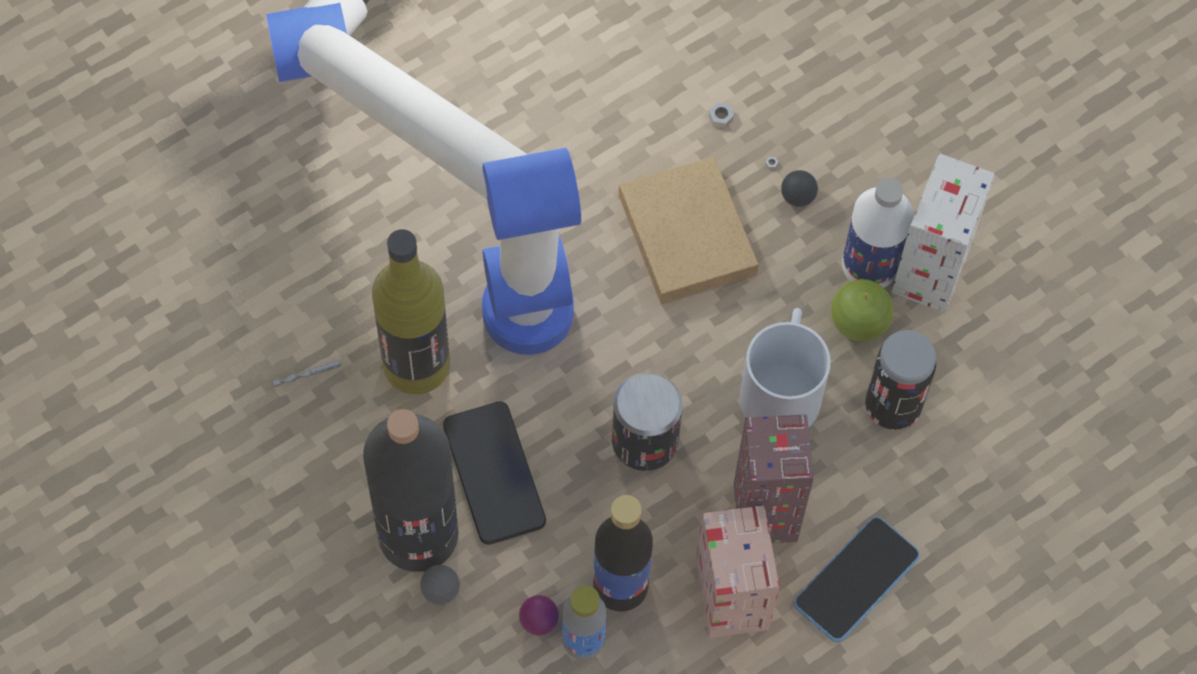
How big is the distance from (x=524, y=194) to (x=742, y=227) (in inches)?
18.16

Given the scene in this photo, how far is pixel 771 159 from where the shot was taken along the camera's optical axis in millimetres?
2943

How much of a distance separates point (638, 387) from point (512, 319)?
190mm

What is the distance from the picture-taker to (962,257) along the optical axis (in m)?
2.74

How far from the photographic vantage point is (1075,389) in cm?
283.2

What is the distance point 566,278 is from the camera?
2.74m

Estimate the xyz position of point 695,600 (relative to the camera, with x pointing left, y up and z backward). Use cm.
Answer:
(-10.5, -28.4, -272.1)

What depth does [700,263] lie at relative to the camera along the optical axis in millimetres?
2859

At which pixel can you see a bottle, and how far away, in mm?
(411,490), 2516 mm

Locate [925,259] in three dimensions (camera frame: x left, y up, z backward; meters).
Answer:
(-0.360, 0.085, -2.778)

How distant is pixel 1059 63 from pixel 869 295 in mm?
426

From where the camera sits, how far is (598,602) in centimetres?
257.9

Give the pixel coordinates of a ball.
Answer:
(799,188)

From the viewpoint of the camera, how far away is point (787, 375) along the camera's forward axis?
2829 mm

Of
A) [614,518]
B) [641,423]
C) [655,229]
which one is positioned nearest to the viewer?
[614,518]

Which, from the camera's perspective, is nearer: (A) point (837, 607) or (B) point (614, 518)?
(B) point (614, 518)

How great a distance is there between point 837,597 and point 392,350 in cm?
54.8

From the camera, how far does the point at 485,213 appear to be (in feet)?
9.56

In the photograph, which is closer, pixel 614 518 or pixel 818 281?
pixel 614 518
